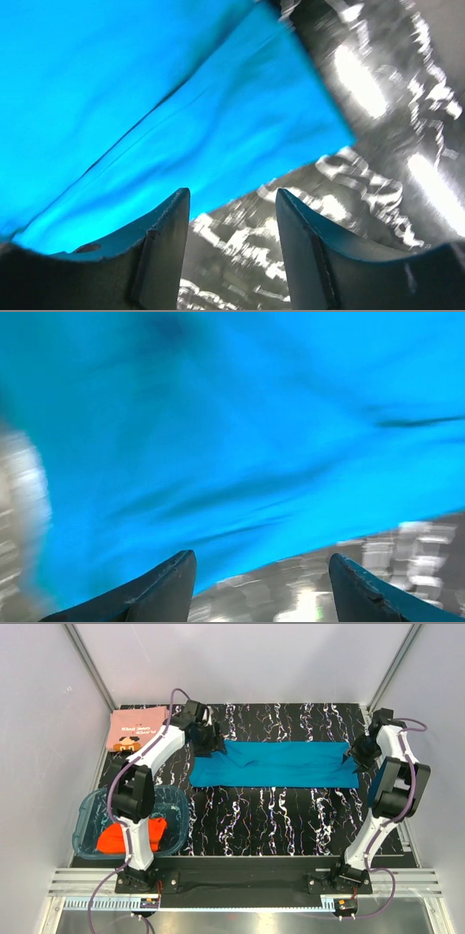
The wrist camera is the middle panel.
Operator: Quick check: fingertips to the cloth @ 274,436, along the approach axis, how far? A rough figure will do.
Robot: 4 inches
